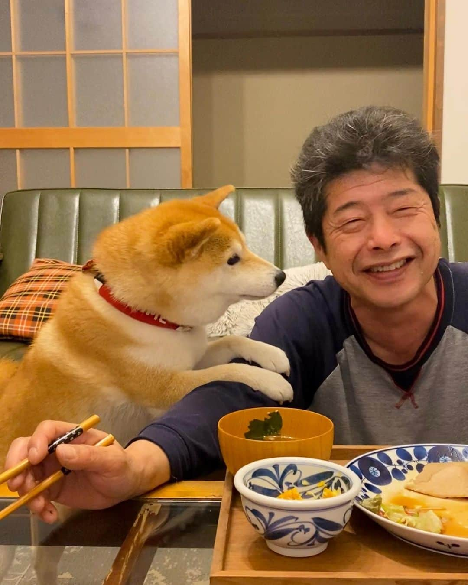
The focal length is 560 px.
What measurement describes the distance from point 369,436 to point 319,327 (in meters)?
0.23

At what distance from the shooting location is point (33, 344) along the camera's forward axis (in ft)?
4.65

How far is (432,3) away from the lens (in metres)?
2.81

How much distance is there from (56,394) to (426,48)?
8.56 ft

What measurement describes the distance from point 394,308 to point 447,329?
11 cm

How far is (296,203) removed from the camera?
2516 millimetres

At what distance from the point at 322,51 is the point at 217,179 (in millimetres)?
1286

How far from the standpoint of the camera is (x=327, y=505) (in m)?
0.50

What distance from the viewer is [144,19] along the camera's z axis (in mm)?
3111

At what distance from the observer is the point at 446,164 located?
9.45 feet

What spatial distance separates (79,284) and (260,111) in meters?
3.45

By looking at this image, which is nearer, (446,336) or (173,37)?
(446,336)

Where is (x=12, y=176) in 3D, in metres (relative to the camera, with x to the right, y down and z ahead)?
(-1.32, -0.69, 3.31)

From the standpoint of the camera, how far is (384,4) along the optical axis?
4.21 meters

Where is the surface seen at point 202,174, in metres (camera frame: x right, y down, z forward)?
(-0.26, -0.96, 4.50)

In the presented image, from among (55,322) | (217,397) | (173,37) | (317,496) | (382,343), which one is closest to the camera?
(317,496)

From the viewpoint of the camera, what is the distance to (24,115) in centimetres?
328

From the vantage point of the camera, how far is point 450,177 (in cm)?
289

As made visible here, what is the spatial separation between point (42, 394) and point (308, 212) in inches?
28.9

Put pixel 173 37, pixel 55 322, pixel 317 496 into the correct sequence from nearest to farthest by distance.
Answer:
pixel 317 496
pixel 55 322
pixel 173 37

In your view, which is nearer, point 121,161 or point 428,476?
point 428,476

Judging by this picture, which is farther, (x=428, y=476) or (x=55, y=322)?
(x=55, y=322)

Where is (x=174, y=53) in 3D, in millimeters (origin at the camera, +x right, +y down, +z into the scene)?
(-333, -1334, 3109)
